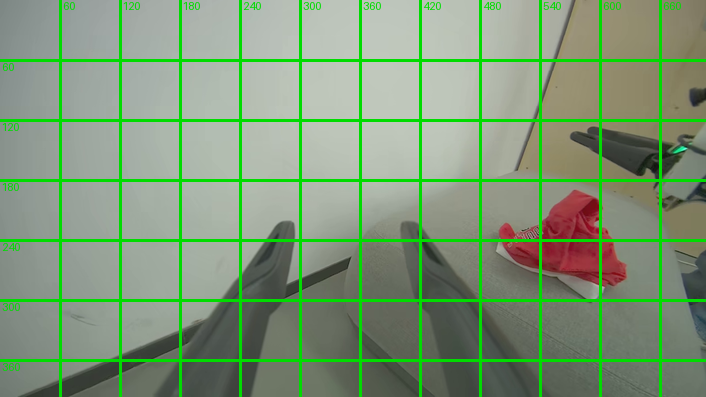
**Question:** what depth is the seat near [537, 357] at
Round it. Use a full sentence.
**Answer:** The scene depth at the seat near [537, 357] is 36 centimetres.

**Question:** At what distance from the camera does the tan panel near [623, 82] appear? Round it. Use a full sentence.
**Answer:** The distance from the camera to the tan panel near [623, 82] is 126 centimetres.

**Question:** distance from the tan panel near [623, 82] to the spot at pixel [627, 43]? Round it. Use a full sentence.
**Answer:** In the real scene, the tan panel near [623, 82] and the spot at pixel [627, 43] are separated by 18 centimetres, point to point.

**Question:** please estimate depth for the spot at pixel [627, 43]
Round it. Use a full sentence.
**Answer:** The camera is separated from the spot at pixel [627, 43] by 121 centimetres.

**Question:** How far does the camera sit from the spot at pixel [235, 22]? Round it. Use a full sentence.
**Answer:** The distance between the camera and the spot at pixel [235, 22] comes out to 47 centimetres.

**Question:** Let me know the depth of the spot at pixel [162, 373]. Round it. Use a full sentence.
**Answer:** Measured from the camera, the spot at pixel [162, 373] is 55 centimetres away.

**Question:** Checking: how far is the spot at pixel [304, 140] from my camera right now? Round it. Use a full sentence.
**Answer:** The estimated depth of the spot at pixel [304, 140] from the camera is 66 centimetres.

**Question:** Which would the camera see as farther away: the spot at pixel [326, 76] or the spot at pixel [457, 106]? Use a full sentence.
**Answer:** When the spot at pixel [326, 76] and the spot at pixel [457, 106] are compared by camera distance, the farther is the spot at pixel [457, 106].

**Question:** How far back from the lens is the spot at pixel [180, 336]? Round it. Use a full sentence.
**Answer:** The distance from the camera to the spot at pixel [180, 336] is 63 centimetres.

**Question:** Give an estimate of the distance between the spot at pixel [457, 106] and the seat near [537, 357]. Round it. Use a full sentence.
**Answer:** The segment joining the spot at pixel [457, 106] and the seat near [537, 357] has a length of 95 centimetres.

